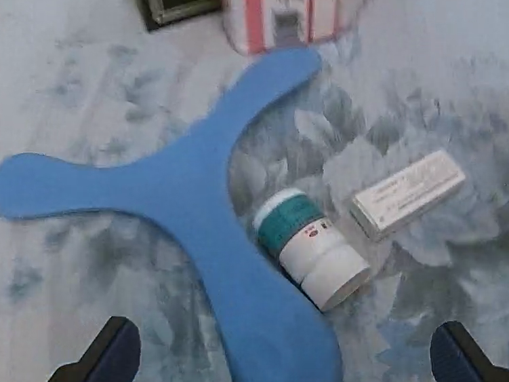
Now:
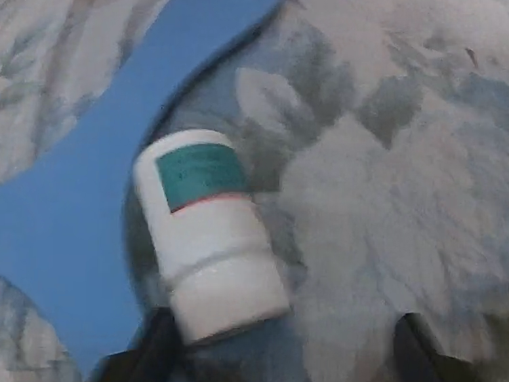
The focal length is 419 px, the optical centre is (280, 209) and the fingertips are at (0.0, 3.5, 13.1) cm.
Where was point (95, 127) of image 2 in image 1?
[209, 133]
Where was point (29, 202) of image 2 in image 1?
[163, 173]
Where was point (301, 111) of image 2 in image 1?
[333, 133]
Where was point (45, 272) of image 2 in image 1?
[177, 211]
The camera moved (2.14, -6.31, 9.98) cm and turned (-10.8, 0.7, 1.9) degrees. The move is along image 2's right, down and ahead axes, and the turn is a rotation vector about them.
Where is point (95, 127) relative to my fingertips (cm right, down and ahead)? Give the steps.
Match in image 1: (209, 133)
Lens distortion: too large to triangulate
Estimated depth ~ 15.0 cm
Right of the camera ~ -7.2 cm
Down from the camera ~ -3.2 cm
Offset = (right, down, depth) - fingertips = (-7.2, -3.2, 15.0) - (0.0, 3.5, 13.1) = (-7.2, -6.7, 1.9) cm
If I closed now, would that point be between the fingertips? no
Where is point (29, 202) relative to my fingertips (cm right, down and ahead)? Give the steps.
Match in image 1: (163, 173)
Lens distortion: too large to triangulate
Estimated depth ~ 14.1 cm
Right of the camera ~ -9.7 cm
Down from the camera ~ -0.3 cm
Offset = (right, down, depth) - fingertips = (-9.7, -0.3, 14.1) - (0.0, 3.5, 13.1) = (-9.7, -3.8, 1.0) cm
If I closed now, would that point be between the fingertips? no
